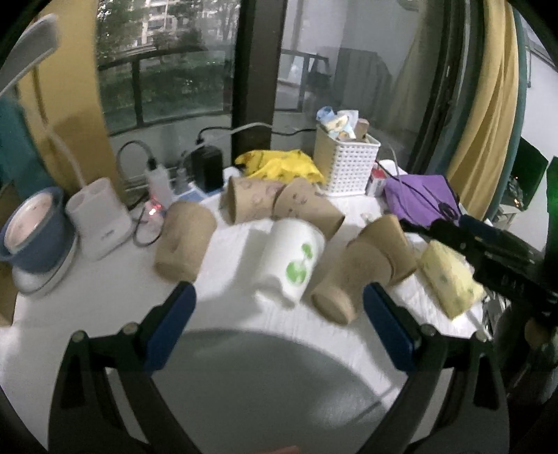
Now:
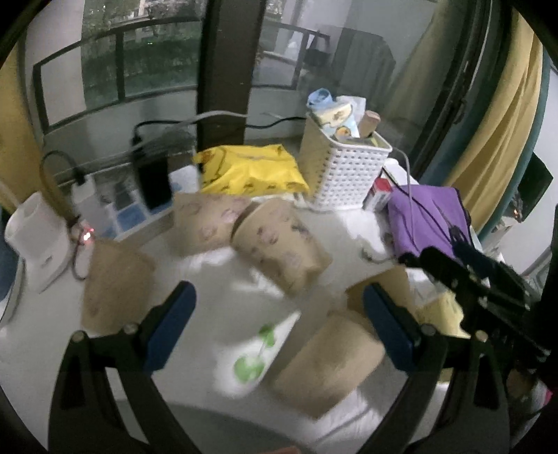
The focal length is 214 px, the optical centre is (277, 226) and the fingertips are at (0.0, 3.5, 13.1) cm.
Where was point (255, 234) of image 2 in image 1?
[291, 198]
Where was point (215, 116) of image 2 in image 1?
[249, 128]
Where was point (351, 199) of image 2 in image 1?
[355, 186]
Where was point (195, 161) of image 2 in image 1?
[236, 163]
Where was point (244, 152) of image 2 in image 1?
[274, 154]
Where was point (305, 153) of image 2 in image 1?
[318, 155]
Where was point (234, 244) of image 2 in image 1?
[275, 209]
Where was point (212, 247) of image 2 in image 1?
[260, 211]
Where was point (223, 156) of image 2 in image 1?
[262, 155]
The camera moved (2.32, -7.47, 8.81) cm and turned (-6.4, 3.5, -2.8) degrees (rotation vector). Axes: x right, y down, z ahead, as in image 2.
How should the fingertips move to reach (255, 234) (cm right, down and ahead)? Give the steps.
Same point in image 1: (291, 198)
Lens distortion: small
With the camera's turn undone = (291, 198) rotated by (6.4, -3.5, 2.8) degrees = (280, 174)
Disparity in y = 174 - 234 = -60 px
Pixels from centre = 174 - 226 = -52 px
Depth = (focal length * move down - pixels from centre * move ahead) / disparity = (214 * (-7.47) - (-52) * 8.81) / (-60) = (-1598.58 - (-458.12)) / (-60) = -1140.46 / (-60) = 19.0 cm
Right of the camera = (x - centre x) * depth / focal length = (255 - 277) * 19.0 / 214 = -2.0 cm
Down from the camera = (y - centre y) * depth / focal length = (234 - 226) * 19.0 / 214 = 0.7 cm
Offset = (right, down, depth) - fingertips = (-2.0, 0.7, 19.0) - (0.0, 3.5, 13.1) = (-2.0, -2.8, 5.9) cm
Would the fingertips close on that exact spot? no
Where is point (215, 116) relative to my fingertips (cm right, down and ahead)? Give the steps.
Same point in image 1: (249, 128)
Lens distortion: too large to triangulate
Depth by eye: about 27.7 cm
Right of the camera: about -9.2 cm
Down from the camera: about -16.2 cm
Offset = (right, down, depth) - fingertips = (-9.2, -16.2, 27.7) - (0.0, 3.5, 13.1) = (-9.2, -19.7, 14.6) cm
Would the fingertips close on that exact spot? no
